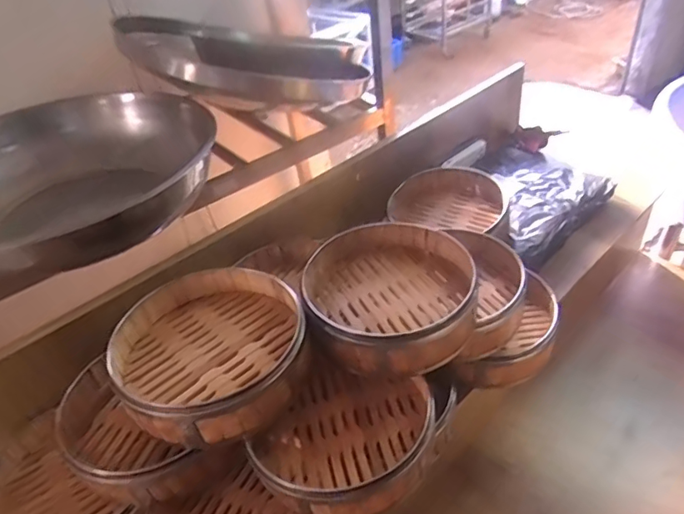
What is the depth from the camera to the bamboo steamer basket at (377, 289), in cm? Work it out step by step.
Edges: (301, 296), (477, 296)
Actual span across the view ≈ 21.9 cm
Span in pixels = 477 - 301 = 176 px
Focal length ≈ 530 px
Distance = focal length · actual span / span in pixels = 530 · 21.9 / 176 = 65.9 cm
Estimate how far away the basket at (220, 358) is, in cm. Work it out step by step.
Edges: (105, 357), (309, 357)
Actual span across the view ≈ 23.3 cm
Span in pixels = 309 - 105 = 204 px
Distance = focal length · actual span / span in pixels = 530 · 23.3 / 204 = 60.5 cm
